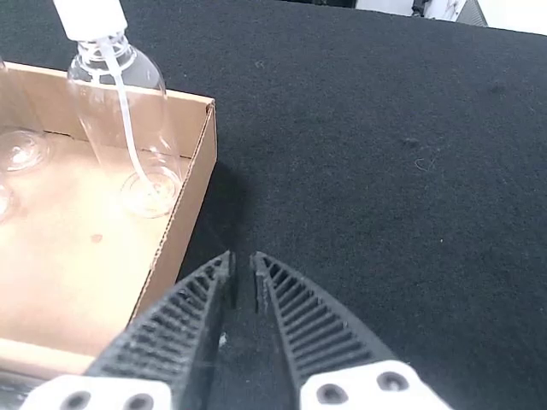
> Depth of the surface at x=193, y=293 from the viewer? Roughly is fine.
Approximately 11 centimetres.
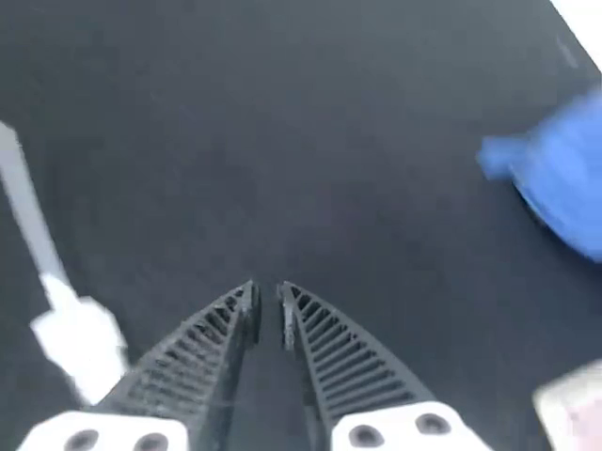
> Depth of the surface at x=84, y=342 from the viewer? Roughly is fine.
Approximately 18 centimetres.
